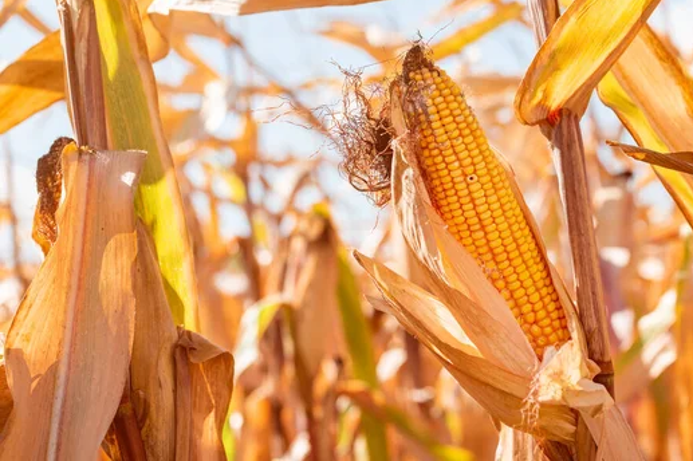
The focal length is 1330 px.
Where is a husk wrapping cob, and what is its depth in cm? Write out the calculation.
Position in the image: (479, 274)
Edges: (394, 81), (611, 458)
Size in pixels = √((611 - 394)² + (458 - 81)²) = 435 px
True size ≈ 24.7 cm
Distance = focal length × true size / size in pixels = 1330 × 24.7 / 435 = 75.5 cm
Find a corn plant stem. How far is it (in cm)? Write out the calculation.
Position in the image: (582, 240)
Edges: (563, 111), (611, 393)
Size in pixels = √((611 - 563)² + (393 - 111)²) = 286 px
True size ≈ 16.1 cm
Distance = focal length × true size / size in pixels = 1330 × 16.1 / 286 = 74.9 cm
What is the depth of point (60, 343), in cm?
75.4
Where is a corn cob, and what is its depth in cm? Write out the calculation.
Position in the image: (479, 201)
Edges: (406, 56), (554, 343)
Size in pixels = √((554 - 406)² + (343 - 56)²) = 323 px
True size ≈ 18.3 cm
Distance = focal length × true size / size in pixels = 1330 × 18.3 / 323 = 75.4 cm
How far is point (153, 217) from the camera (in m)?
0.833
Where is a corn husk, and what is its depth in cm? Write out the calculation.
Position in the image: (488, 327)
Edges: (392, 105), (611, 458)
Size in pixels = √((611 - 392)² + (458 - 105)²) = 415 px
True size ≈ 23.4 cm
Distance = focal length × true size / size in pixels = 1330 × 23.4 / 415 = 75.0 cm
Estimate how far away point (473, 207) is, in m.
0.748
